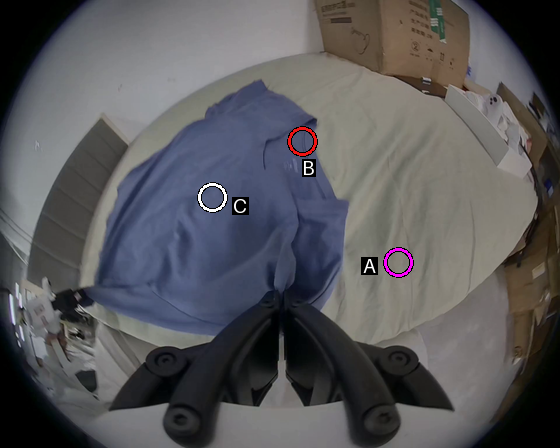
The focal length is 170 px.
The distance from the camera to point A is 14.0 cm.
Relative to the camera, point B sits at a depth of 24.0 cm.
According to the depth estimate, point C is 23.7 cm from the camera.
